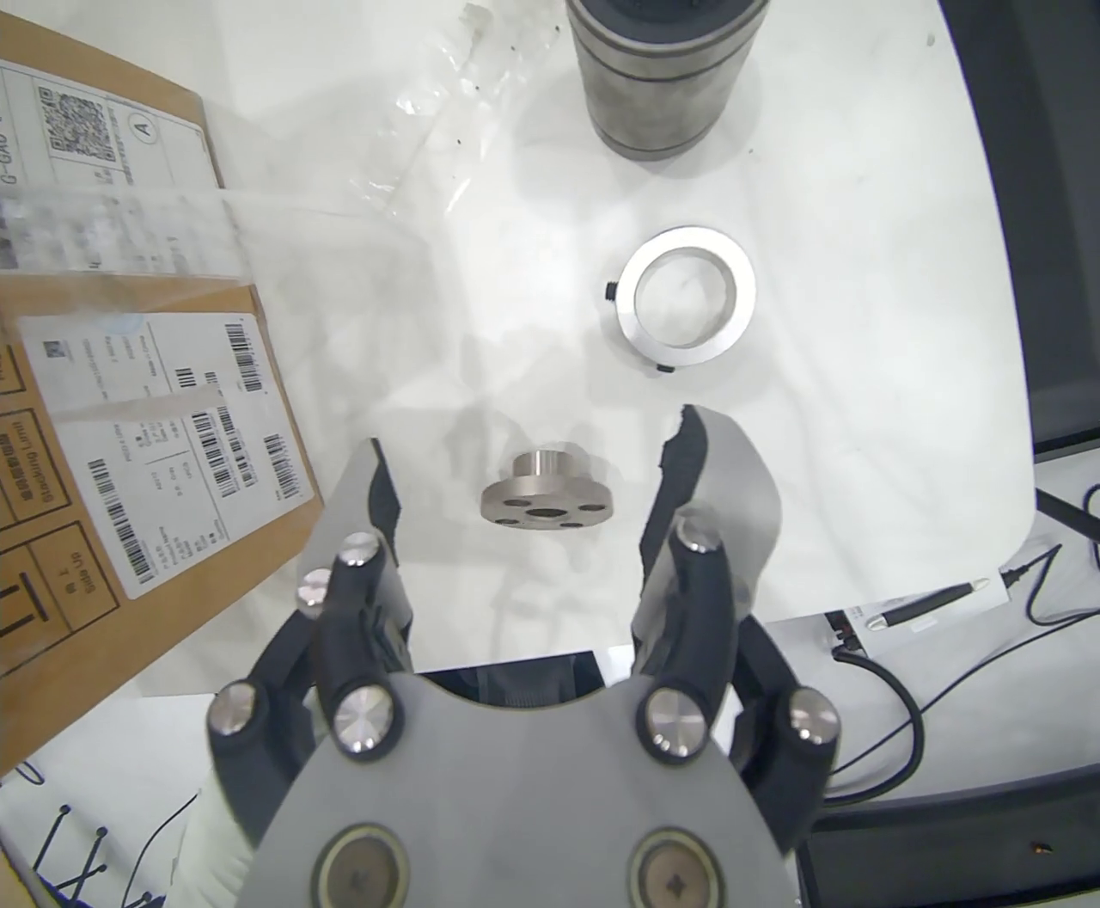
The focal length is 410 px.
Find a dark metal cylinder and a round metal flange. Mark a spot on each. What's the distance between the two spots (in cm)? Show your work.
Dark metal cylinder: pixel (658, 64), depth ≈ 9.0 cm
Round metal flange: pixel (708, 244), depth ≈ 13.9 cm
Offset in the image plane ≈ 3.8 cm
Depth offset = 13.9 - 9.0 = 4.9 cm
Total distance = √(offset in the image plane² + depth offset²) = √(3.8² + 4.9²) = 6.2 cm
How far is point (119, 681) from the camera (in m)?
0.126
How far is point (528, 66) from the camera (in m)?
0.150
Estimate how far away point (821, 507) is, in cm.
16.5
